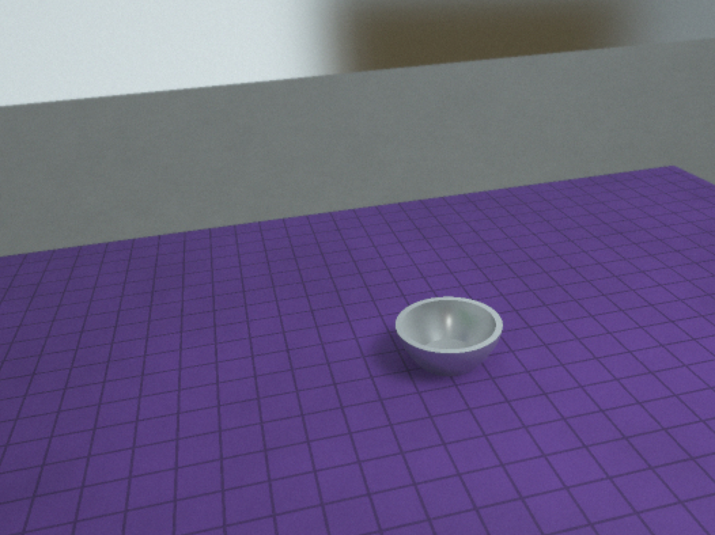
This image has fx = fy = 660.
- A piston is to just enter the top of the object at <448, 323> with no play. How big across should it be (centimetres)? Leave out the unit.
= 5
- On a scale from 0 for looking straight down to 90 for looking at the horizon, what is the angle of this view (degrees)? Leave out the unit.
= 63
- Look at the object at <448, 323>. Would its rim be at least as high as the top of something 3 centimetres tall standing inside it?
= No.
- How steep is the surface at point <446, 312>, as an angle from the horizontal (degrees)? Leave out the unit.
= 68
